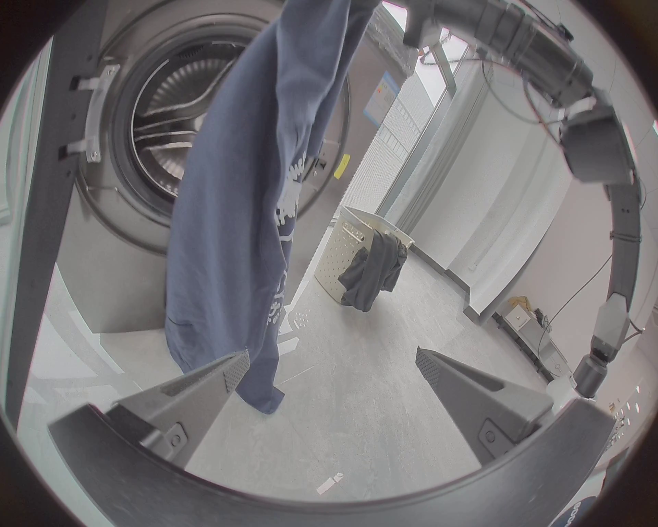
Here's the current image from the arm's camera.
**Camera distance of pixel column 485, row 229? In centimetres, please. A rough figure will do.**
184 centimetres

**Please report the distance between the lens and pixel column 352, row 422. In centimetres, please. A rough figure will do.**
37 centimetres

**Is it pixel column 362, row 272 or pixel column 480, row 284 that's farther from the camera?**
Pixel column 480, row 284

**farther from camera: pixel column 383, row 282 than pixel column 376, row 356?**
Yes

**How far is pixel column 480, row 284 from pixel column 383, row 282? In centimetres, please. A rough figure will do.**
184 centimetres

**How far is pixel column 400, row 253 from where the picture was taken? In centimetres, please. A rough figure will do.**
63 centimetres

